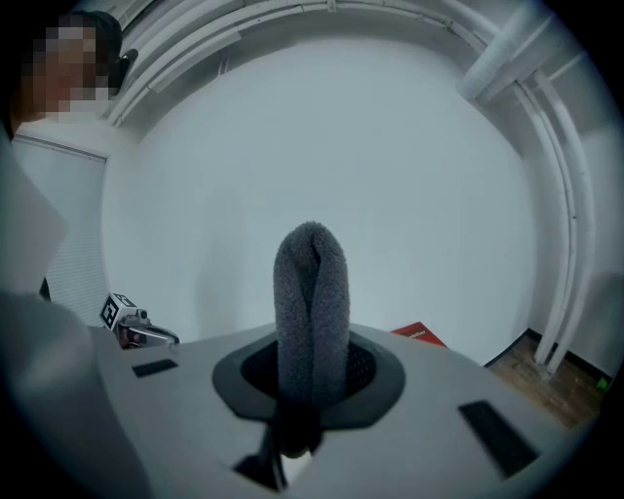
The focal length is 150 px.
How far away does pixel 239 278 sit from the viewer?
619 mm

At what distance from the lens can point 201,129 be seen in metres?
0.603

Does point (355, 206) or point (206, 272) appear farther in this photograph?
point (206, 272)

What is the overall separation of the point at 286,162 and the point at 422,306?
883 millimetres

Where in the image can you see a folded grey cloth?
[310,306]

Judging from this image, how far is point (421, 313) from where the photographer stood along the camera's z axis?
554mm

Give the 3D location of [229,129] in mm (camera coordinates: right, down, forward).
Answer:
(-435, -619, 586)

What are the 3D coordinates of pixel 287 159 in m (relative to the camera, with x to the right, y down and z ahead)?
(-0.111, -0.379, 0.574)

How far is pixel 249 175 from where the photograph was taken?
23.28 inches

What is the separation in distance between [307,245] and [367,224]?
0.545 m

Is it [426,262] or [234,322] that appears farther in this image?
[234,322]

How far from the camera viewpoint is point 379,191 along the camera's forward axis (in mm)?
549

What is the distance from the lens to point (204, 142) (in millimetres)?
605

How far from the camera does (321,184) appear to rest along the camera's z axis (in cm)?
57.1

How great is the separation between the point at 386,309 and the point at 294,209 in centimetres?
58.1

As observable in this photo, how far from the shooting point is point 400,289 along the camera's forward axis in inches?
22.15

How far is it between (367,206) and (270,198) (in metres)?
0.399
